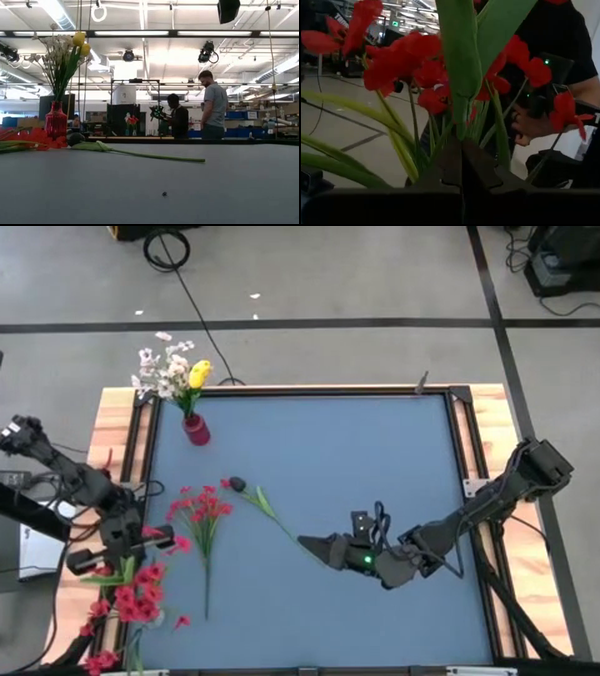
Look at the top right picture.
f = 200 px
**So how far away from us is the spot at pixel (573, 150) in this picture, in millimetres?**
About 2298 millimetres.

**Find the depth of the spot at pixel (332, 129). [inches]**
About 101.6 inches.

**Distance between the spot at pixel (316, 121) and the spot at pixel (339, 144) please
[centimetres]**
About 74.2 centimetres.

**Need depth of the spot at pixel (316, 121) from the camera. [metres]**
About 2.707 metres.

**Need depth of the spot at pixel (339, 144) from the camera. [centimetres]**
About 228.4 centimetres.

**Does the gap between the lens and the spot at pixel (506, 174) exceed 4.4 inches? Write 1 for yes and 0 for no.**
0

